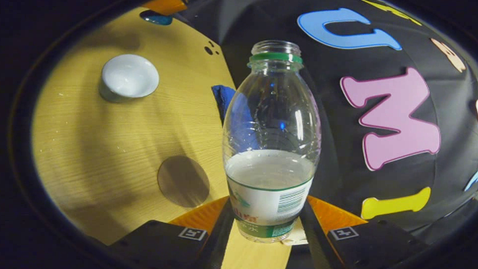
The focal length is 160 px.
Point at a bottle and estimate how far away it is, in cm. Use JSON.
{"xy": [271, 128], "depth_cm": 8.5}
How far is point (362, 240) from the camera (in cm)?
6.2
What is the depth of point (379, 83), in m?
0.448
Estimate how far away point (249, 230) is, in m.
0.120
